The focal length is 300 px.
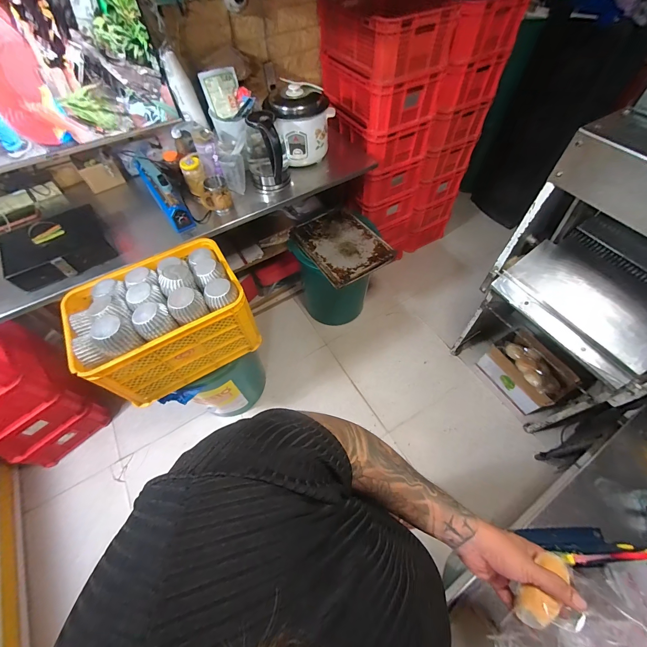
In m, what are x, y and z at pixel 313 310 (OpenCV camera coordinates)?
(-0.058, -0.077, 1.770)

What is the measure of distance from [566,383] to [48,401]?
2197 millimetres

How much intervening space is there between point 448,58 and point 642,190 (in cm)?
89.8

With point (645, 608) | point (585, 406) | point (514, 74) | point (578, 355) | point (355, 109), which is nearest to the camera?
point (645, 608)

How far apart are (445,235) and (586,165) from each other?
141.3 cm

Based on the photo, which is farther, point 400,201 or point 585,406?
point 400,201

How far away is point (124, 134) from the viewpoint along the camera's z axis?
3.509 feet

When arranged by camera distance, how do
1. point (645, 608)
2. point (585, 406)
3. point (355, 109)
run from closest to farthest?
point (645, 608) → point (585, 406) → point (355, 109)

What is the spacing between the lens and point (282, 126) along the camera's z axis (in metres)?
1.10

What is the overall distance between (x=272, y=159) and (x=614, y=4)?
1531mm

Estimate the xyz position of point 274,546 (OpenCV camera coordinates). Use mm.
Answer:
(-25, 116, 155)

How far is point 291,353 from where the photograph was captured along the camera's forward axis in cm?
170.7

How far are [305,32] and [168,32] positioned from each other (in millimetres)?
544

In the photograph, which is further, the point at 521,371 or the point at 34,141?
the point at 521,371

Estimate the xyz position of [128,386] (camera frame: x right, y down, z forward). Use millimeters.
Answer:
(-610, 197, 933)

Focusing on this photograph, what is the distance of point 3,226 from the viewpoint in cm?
104.9

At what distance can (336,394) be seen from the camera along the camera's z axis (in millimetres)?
1576

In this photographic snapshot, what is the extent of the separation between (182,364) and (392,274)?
1382 millimetres

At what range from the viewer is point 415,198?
5.283 ft

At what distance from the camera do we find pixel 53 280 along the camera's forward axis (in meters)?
0.96

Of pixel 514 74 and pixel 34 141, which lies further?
pixel 514 74

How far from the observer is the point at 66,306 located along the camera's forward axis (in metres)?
0.93

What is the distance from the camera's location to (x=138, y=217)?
1.30m
